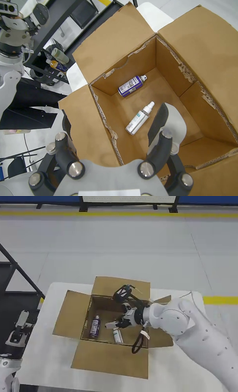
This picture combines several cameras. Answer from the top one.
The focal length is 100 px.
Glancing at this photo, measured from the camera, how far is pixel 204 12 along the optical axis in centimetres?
20.5

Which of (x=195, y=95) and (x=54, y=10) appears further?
(x=54, y=10)

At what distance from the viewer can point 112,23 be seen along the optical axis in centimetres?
27.5

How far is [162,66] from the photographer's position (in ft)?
1.043

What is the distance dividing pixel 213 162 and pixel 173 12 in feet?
4.796

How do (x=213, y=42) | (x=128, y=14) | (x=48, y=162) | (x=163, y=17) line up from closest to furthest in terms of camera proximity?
(x=48, y=162) → (x=213, y=42) → (x=128, y=14) → (x=163, y=17)

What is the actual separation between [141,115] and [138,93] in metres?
0.094

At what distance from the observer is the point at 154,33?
0.802 ft

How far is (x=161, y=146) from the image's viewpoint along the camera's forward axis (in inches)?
2.70

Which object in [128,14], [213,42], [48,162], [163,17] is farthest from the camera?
[163,17]

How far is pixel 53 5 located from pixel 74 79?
0.502 meters

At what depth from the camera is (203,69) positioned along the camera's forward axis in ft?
0.629

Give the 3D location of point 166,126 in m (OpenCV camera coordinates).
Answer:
(0.038, 0.024, 0.078)

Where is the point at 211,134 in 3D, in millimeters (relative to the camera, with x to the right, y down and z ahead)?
(238, 94, 237)

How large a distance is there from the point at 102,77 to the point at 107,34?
0.129 meters

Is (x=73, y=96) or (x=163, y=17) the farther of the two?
(x=163, y=17)

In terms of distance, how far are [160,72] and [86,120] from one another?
1.031ft

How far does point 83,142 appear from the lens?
0.244 meters

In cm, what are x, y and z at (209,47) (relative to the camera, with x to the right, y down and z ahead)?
(18.9, -10.6, 19.3)

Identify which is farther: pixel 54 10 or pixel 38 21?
pixel 54 10

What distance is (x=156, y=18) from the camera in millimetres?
431

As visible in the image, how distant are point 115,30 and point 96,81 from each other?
0.162m

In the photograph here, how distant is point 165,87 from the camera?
35.9 centimetres
